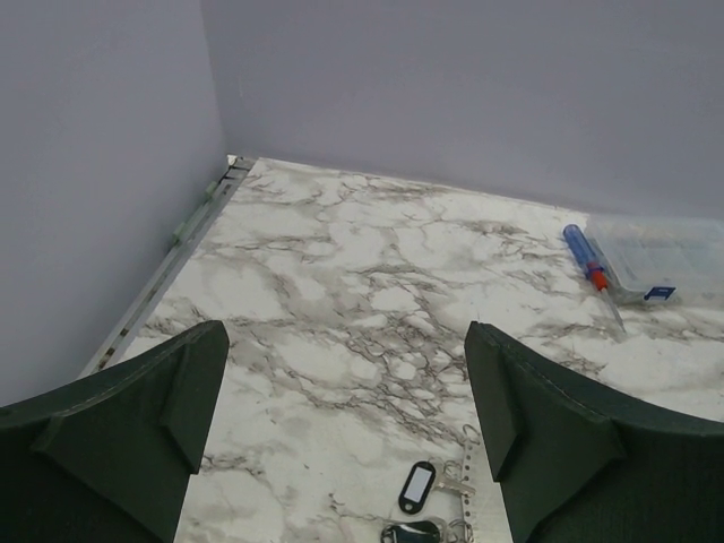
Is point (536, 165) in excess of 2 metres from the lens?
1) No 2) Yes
1
